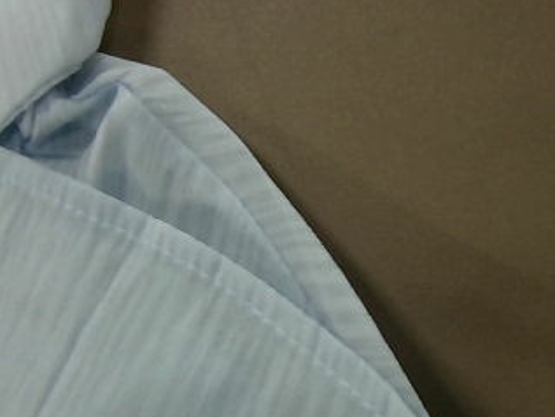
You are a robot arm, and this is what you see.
viewer distance to pixel 398,18 (cm): 19
farther from viewpoint pixel 445,275 vs pixel 27,16: pixel 27,16
pixel 181,14 depth from viewpoint (cm): 21
pixel 181,6 depth (from camera) (cm): 21
depth at pixel 39,295 (cm): 21
pixel 116,393 depth estimate (cm): 19
